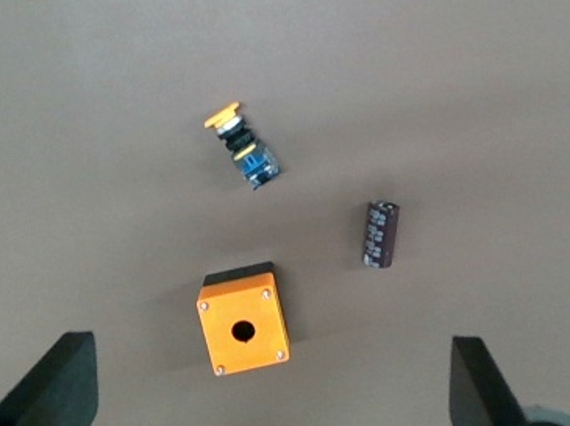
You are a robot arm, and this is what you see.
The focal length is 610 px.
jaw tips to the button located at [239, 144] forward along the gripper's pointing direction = 0.41 m
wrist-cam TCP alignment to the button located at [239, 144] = 0.06 m to the left, then 0.00 m up
